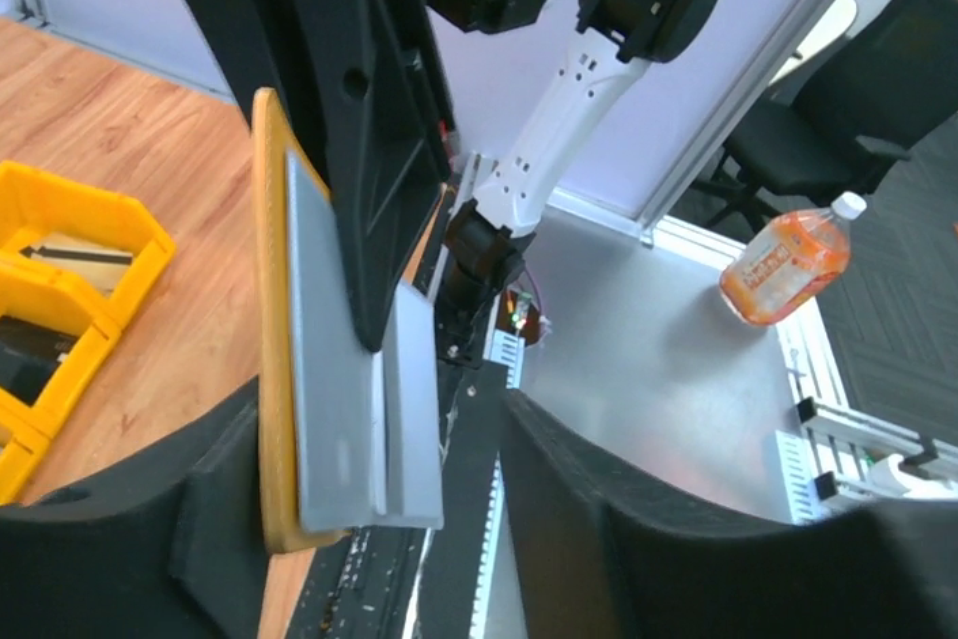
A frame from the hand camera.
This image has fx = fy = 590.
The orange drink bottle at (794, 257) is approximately 105 mm in width.
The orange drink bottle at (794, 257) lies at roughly 749 mm from the camera.
